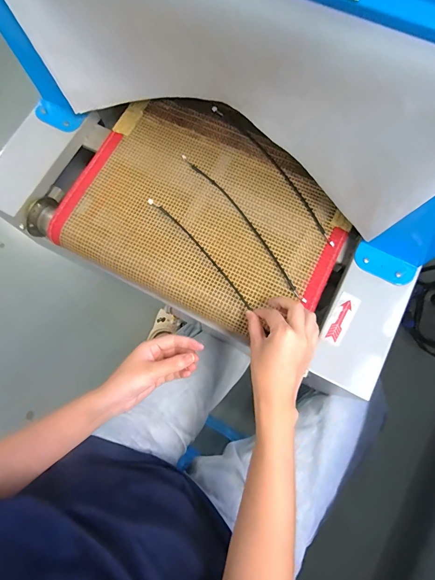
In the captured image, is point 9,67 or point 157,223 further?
point 9,67

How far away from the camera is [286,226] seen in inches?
18.37

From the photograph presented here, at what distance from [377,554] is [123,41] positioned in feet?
4.188

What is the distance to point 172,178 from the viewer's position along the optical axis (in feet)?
1.623

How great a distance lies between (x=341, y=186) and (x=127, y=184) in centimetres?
30.2

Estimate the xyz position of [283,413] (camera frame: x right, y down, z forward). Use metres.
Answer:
(0.068, 0.128, 0.340)

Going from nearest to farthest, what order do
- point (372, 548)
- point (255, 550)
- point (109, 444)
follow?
point (255, 550) → point (109, 444) → point (372, 548)

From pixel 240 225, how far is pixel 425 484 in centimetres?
97.5

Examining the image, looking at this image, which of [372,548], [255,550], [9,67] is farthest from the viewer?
[9,67]

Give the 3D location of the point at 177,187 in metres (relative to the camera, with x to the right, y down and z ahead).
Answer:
(-0.060, -0.153, 0.492)

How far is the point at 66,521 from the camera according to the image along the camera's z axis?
0.329 metres

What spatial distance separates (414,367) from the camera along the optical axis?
1086mm

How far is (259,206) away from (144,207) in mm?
167

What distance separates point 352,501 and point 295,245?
99.7cm

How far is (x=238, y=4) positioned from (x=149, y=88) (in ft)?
0.738

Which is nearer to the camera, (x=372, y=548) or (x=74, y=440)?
(x=74, y=440)

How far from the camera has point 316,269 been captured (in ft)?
1.466

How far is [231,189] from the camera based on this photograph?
48.7 cm

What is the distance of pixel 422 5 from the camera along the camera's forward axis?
18.6cm

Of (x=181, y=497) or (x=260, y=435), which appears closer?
(x=260, y=435)

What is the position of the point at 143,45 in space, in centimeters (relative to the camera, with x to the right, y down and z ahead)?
(-8.1, -26.7, 36.2)

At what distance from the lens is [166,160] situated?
1.640 ft

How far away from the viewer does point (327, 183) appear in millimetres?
436
